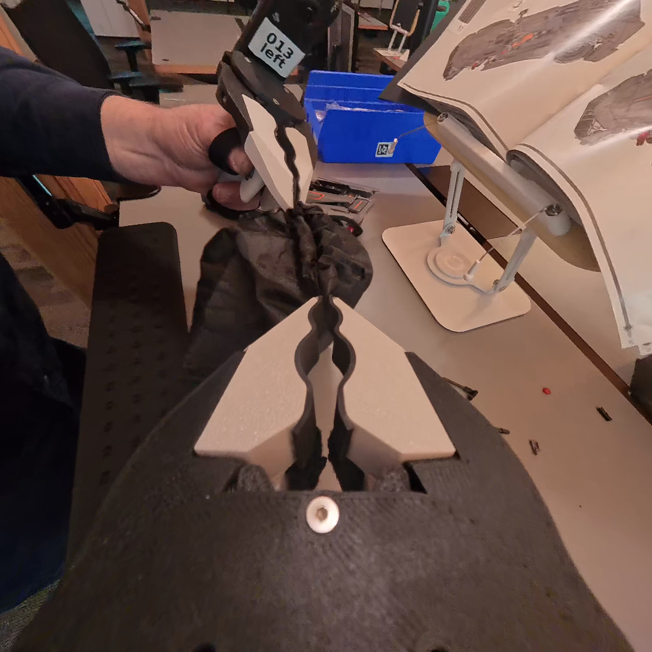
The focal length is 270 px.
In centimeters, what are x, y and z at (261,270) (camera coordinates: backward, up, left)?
(-16.7, 3.4, 3.9)

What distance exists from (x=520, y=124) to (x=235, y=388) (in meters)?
0.365

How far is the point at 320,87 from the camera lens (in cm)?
64.0

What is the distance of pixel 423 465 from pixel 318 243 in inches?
5.63

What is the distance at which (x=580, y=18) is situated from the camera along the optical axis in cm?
26.3

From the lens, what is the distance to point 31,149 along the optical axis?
0.280 meters

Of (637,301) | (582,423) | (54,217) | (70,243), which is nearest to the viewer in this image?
(637,301)

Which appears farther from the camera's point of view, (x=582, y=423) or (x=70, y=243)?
(x=70, y=243)

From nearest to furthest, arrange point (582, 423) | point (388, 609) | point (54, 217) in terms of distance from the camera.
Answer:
point (388, 609) → point (582, 423) → point (54, 217)

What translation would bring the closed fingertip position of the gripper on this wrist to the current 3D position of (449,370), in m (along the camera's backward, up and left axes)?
(-0.193, -0.071, -0.156)

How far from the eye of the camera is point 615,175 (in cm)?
20.0

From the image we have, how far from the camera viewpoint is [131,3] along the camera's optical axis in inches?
132.31

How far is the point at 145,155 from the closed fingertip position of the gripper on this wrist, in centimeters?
27.3

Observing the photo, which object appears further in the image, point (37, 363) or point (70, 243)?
point (70, 243)

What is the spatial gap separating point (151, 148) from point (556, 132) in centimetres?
37.4

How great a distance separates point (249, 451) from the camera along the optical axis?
64 millimetres

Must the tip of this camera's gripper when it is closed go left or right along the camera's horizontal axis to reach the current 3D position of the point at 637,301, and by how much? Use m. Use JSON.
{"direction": "right", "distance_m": 0.243}

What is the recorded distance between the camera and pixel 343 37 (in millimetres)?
1368

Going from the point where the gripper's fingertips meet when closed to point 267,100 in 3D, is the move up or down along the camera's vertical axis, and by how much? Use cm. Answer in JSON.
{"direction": "up", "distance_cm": 17.2}

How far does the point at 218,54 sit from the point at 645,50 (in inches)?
81.98

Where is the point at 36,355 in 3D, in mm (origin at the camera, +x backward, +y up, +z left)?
(-265, -29, 281)

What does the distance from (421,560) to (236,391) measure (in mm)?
57

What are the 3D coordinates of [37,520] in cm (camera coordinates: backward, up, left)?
(-28.9, -20.6, 30.5)

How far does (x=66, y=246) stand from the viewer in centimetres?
65.5

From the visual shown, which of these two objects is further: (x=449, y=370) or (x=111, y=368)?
(x=449, y=370)

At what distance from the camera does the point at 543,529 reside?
0.051 metres

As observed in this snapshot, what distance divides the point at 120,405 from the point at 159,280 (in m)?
0.167
